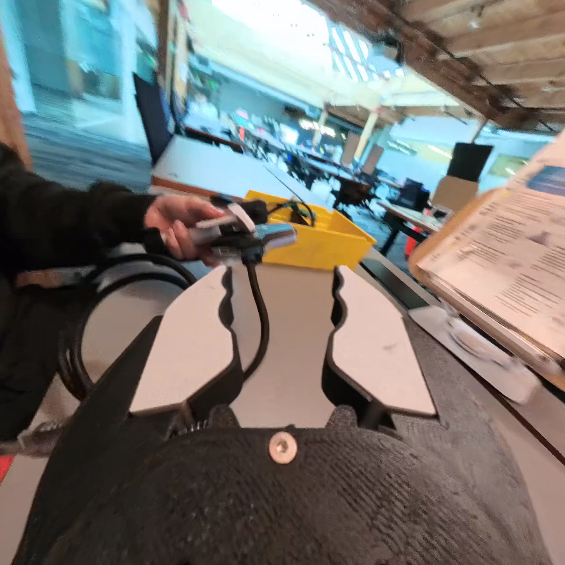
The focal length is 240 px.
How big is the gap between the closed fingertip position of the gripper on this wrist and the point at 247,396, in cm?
17.6

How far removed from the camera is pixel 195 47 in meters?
4.467

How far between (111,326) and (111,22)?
6436mm

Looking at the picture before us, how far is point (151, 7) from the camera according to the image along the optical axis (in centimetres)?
414.2

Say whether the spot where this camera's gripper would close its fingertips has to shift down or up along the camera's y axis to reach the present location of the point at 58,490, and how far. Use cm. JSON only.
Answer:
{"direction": "down", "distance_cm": 4.9}

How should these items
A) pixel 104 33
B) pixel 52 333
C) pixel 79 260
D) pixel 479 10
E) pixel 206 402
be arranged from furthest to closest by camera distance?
pixel 104 33 → pixel 479 10 → pixel 79 260 → pixel 52 333 → pixel 206 402

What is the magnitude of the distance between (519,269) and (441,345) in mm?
183

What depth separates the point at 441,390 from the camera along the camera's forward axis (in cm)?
6.5

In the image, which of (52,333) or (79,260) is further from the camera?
(79,260)

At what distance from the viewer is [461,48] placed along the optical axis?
429.0 cm

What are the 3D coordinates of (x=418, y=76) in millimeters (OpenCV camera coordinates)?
(2786, -4223, 4863)

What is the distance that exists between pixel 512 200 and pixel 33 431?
704 millimetres

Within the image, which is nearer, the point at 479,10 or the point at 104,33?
the point at 479,10

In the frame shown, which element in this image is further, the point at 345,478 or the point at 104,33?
the point at 104,33

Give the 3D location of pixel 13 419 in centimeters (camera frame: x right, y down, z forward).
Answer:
(-26.4, 13.5, 23.3)

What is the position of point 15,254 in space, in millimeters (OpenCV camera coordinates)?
(-369, -39, 328)

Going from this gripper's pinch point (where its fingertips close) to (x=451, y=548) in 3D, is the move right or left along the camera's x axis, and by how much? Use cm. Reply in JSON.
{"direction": "right", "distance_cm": 2.7}

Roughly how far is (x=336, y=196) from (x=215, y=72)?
375.8 centimetres

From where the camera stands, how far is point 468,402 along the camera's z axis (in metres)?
0.062

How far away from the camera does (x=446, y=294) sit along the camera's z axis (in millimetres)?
430

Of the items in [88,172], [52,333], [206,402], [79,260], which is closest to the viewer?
[206,402]

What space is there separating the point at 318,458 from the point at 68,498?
0.049 meters

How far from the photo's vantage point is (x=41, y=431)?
17.7cm

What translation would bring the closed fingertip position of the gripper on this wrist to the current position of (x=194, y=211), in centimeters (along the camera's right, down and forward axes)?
(-11.5, -8.4, 16.5)

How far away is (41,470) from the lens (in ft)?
0.539

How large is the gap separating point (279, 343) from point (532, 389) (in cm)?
48.1

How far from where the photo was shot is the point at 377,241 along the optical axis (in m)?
3.883
